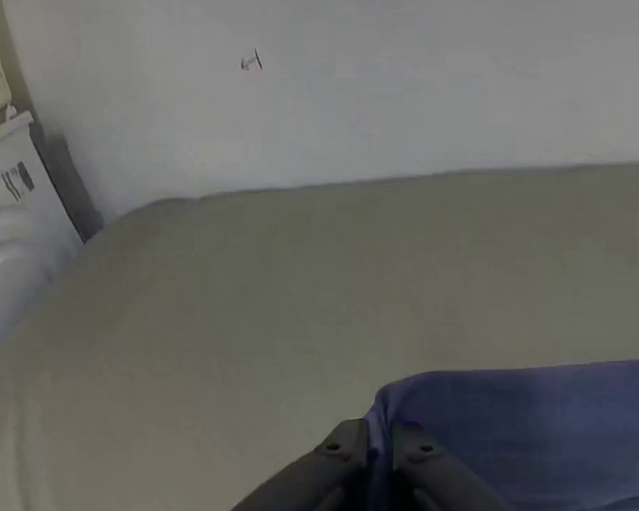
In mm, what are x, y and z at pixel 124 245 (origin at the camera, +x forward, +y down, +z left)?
(777, -21, 406)

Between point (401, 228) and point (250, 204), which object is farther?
point (250, 204)

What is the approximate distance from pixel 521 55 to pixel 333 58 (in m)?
0.34

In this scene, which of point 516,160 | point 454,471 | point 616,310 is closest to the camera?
point 454,471

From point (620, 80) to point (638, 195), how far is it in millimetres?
247

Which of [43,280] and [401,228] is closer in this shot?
[401,228]

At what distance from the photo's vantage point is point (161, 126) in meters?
0.86

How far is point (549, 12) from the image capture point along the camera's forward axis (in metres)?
0.52

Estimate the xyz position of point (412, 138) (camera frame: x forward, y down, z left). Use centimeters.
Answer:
(73.4, -22.9, -17.6)

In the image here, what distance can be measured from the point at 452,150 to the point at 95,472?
2.485 ft

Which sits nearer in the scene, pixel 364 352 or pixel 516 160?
pixel 364 352

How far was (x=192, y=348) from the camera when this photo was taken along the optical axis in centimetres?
45.6

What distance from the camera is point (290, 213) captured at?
702 mm

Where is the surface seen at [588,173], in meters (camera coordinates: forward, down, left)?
(0.578, -0.148, -0.464)

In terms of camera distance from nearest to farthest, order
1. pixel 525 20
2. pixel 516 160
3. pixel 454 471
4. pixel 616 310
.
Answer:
pixel 454 471 < pixel 616 310 < pixel 525 20 < pixel 516 160

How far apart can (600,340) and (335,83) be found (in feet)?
2.04

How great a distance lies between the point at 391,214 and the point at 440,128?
0.23 meters

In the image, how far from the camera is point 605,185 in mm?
534

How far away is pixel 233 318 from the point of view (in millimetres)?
484

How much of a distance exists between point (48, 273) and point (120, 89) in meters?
0.47

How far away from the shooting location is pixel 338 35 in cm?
65.5

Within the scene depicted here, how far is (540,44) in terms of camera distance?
0.56 meters

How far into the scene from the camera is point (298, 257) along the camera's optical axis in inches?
22.35
